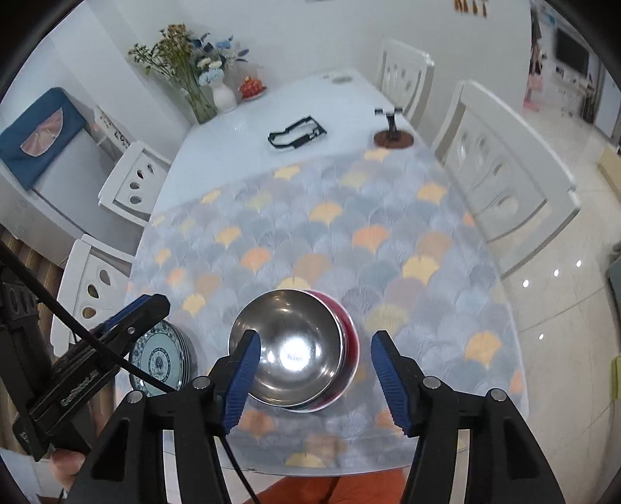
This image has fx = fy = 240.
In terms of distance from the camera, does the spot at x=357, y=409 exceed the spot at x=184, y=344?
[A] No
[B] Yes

[A] No

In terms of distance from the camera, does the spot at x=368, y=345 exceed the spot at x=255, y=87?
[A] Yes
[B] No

[B] No

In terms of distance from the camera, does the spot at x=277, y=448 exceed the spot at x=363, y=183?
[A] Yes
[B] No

[B] No

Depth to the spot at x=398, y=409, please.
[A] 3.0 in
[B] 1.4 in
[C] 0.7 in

[A] 3.0 in

